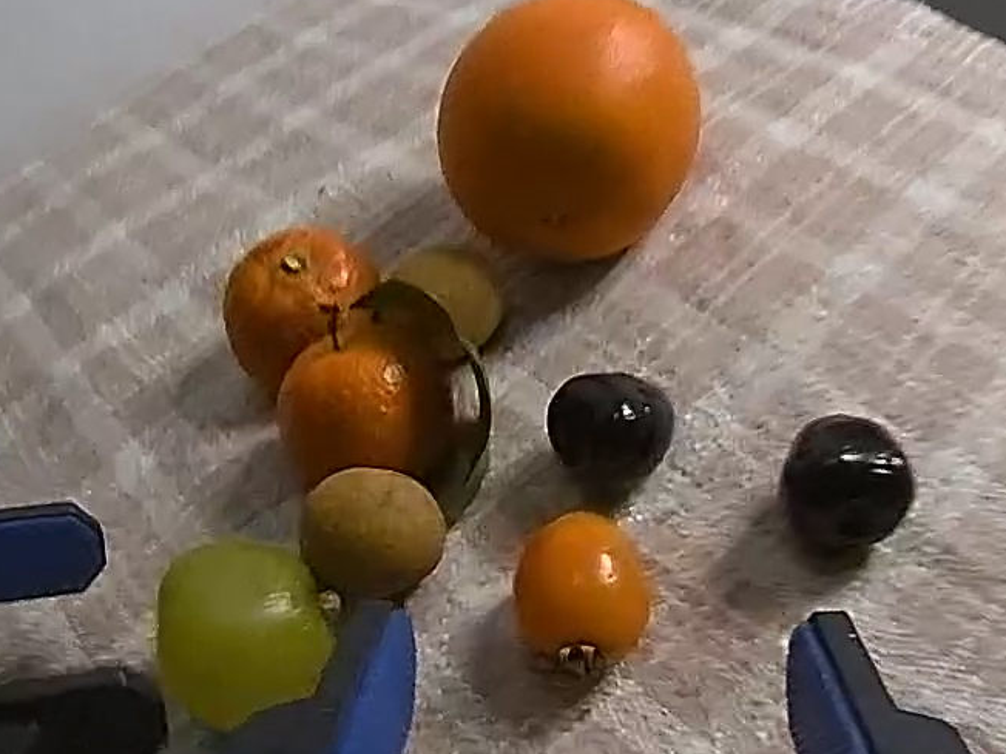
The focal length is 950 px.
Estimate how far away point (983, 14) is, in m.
0.542
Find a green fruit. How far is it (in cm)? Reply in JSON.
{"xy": [246, 637], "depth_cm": 14.8}
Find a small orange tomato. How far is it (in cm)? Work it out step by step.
Position in the image: (580, 574)
Endpoints: (552, 521), (604, 660)
Apparent size = sqrt((604 - 552)^2 + (660 - 521)^2) = 148 px
Actual size ≈ 2.6 cm
Depth = focal length * actual size / apparent size = 950 * 2.6 / 148 = 16.7 cm
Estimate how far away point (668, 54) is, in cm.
21.8
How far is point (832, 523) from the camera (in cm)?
16.5
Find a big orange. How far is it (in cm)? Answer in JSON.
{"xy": [571, 114], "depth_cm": 20.4}
